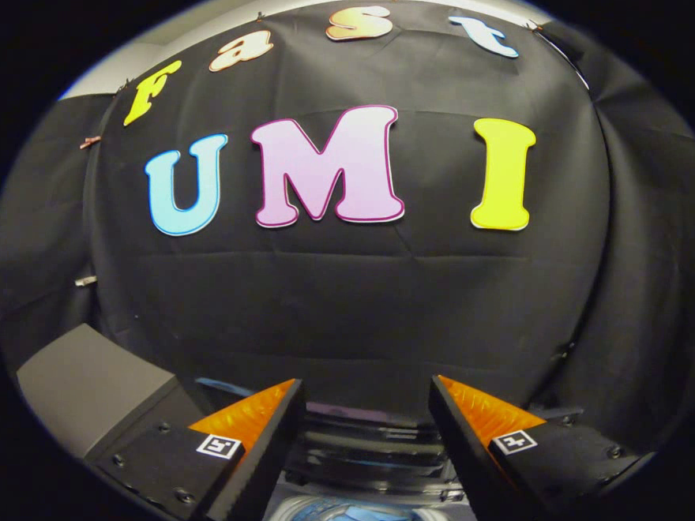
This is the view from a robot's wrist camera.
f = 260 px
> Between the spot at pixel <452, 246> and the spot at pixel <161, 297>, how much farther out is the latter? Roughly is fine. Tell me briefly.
By about 139 mm.
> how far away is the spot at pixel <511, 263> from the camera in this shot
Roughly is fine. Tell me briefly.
550 mm from the camera.
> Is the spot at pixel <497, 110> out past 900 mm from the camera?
nope
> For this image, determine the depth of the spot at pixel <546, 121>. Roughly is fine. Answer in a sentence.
That's 429 mm.
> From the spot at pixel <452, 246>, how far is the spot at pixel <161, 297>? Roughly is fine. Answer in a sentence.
It's about 896 mm.
